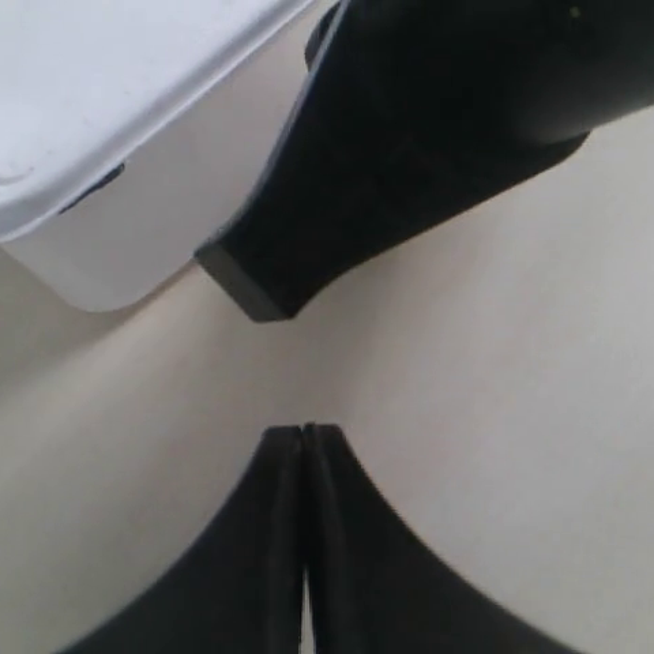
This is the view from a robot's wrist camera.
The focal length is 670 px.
**Question:** What 3D move, in the hand's own frame, puts the fingertips on the container at (68, 82), in centimeters? Reply in plain English.
**Answer:** To get to the container at (68, 82): 7.0 centimeters to the left, 6.1 centimeters up and 11.3 centimeters forward.

